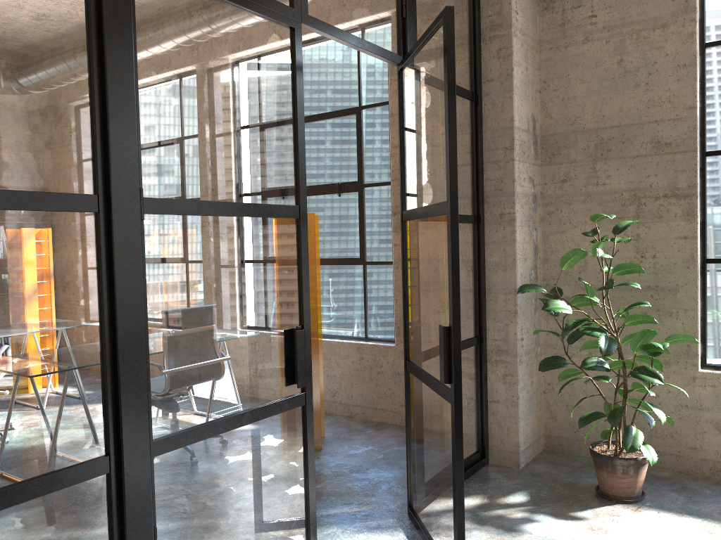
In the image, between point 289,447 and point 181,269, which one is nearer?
point 181,269

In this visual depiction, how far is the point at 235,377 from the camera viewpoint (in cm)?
223

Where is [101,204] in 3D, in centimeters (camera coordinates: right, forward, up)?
(-74, 179, 19)

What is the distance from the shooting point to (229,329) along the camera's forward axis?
2208 millimetres

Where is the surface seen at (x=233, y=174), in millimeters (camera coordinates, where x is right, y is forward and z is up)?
(-452, 2222, 342)

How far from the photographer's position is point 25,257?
163cm

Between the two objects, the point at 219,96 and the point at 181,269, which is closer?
the point at 181,269

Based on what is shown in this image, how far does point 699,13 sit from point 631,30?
360mm

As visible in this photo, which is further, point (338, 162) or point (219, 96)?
point (338, 162)

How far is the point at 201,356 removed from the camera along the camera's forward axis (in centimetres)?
210

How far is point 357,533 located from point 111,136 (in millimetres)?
2212

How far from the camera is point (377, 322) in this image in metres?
5.03

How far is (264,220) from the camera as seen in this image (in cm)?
235

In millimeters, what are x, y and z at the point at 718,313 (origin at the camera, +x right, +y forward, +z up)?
(2091, 3646, -257)

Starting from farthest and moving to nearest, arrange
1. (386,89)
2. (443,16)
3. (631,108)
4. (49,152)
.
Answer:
1. (386,89)
2. (631,108)
3. (443,16)
4. (49,152)

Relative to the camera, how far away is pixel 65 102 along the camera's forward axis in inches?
67.4

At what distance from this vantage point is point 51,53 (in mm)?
1681

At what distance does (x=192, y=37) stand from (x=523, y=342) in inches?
106

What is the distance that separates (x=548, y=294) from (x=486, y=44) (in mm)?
1581

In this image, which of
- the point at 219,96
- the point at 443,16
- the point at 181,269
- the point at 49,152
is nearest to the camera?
the point at 49,152

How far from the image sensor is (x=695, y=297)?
365cm

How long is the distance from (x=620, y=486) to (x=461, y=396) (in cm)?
149

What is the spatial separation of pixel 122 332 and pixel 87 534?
577 millimetres
